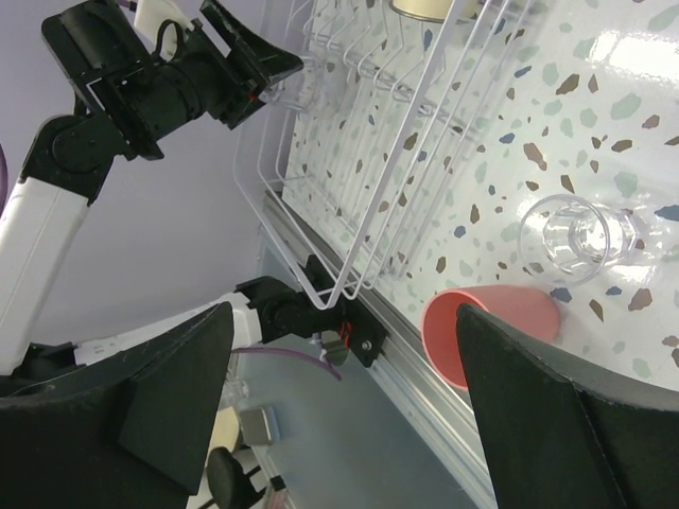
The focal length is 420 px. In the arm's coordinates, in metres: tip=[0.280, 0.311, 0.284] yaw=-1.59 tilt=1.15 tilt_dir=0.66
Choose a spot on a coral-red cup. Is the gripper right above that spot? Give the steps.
Coral-red cup: at (528, 310)
Spot straight below the gripper: (644, 267)
Error right in the picture ≈ -0.059 m
Error up in the picture ≈ -0.035 m
Picture right, in the arm's axes = (cos(yaw), sin(yaw)) = (cos(-1.59), sin(-1.59)) = (-0.019, -1.000)
Picture up, in the arm's axes = (-sin(yaw), cos(yaw)) = (1.000, -0.019)
Move = error right * picture right + error up * picture up = -0.059 * (-0.019, -1.000) + (-0.035) * (1.000, -0.019) = (-0.034, 0.060) m
Goal = tip + move = (0.280, 0.311) + (-0.034, 0.060) = (0.246, 0.371) m
Length of the move = sqrt((-0.034)^2 + 0.060^2) = 0.069 m
Lined up (within 0.02 m)? 0.069 >= 0.02, so no
